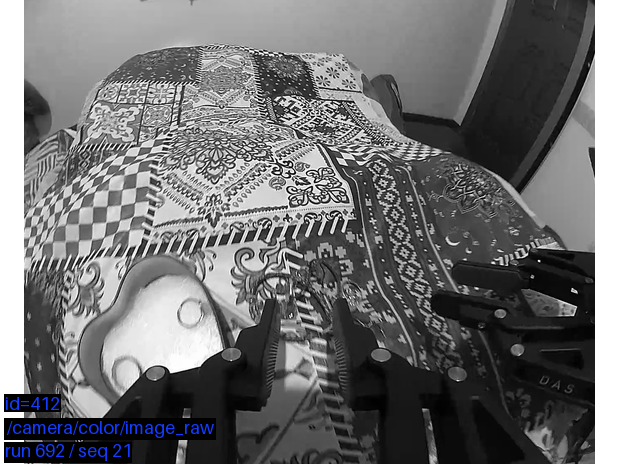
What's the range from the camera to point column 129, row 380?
0.098 meters

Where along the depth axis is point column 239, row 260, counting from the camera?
0.187 meters

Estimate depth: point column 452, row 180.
0.268 meters

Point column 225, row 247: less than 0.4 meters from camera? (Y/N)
Y

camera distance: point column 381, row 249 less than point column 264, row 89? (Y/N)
Y

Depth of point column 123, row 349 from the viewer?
0.109 meters

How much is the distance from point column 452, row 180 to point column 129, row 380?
0.355 meters

